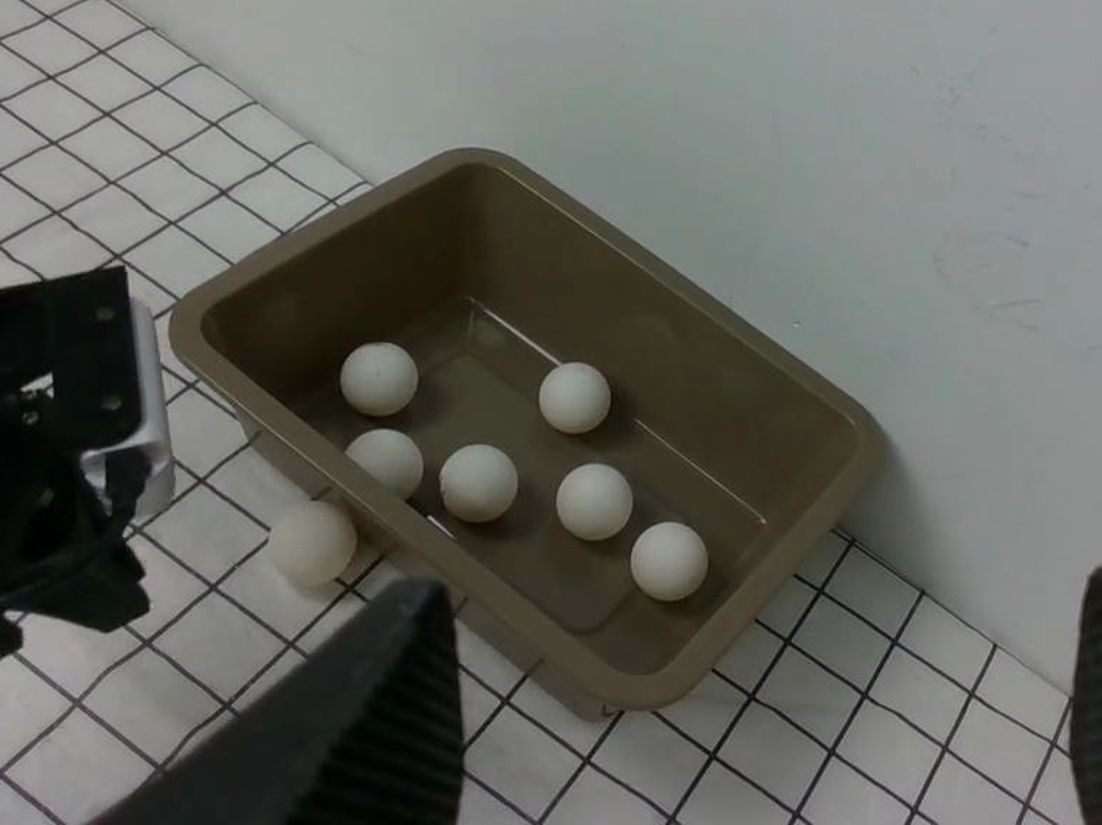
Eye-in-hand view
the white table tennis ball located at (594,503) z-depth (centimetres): 67.1
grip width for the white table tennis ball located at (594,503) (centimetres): 4.0
